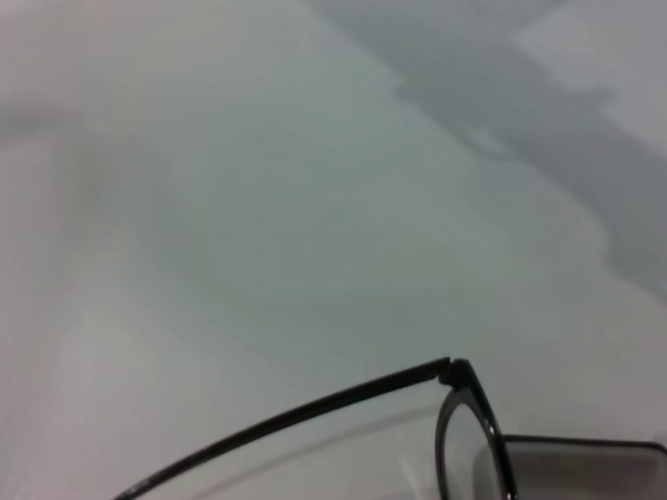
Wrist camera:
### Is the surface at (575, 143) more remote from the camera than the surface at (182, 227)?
Yes.

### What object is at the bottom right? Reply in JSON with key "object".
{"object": "glasses"}

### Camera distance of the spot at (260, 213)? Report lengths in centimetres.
28.9

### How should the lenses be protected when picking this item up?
Hold it by the frame

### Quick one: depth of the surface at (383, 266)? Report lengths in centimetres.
28.7

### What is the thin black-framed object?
A pair of glasses

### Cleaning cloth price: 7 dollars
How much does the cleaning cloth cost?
7 dollars

